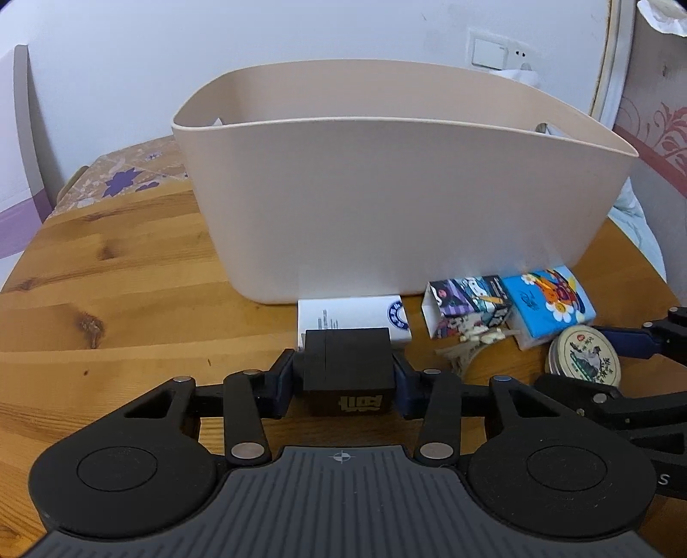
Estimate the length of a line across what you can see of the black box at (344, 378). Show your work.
Real size ≈ 3.8 cm
Endpoints: (342, 329), (346, 414)
Size in the image = √((346 - 342)² + (414 - 329)²) = 85 px
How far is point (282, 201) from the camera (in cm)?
12.9
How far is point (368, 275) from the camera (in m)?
0.169
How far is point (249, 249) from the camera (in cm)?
15.0
